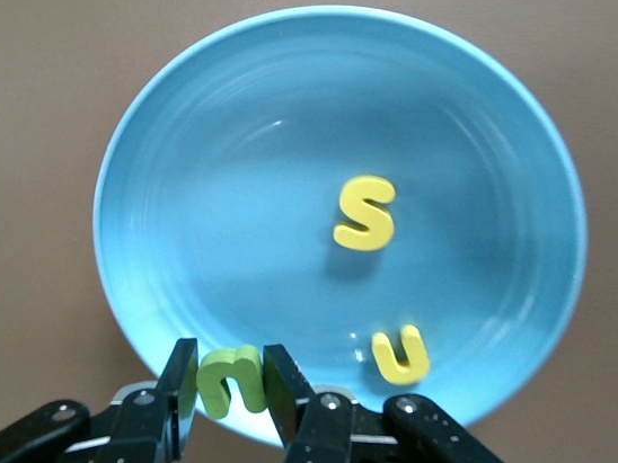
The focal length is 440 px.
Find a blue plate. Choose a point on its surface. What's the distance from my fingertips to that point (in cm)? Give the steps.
Where the fingertips would meet: pixel (233, 363), depth ~ 16.4 cm
Blue plate: pixel (230, 159), depth ~ 18.9 cm
Forward = object depth - fingertip depth = 18.9 - 16.4 = 2.5 cm
Right of the fingertips ~ -0.3 cm
Down from the fingertips ~ -7.9 cm
Straight-line distance = sqrt(forward**2 + right**2 + down**2) = sqrt(2.5**2 + (-0.3)**2 + (-7.9)**2) = 8.3 cm
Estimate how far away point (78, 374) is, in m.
0.25
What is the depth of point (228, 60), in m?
0.17
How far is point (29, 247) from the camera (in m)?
0.23
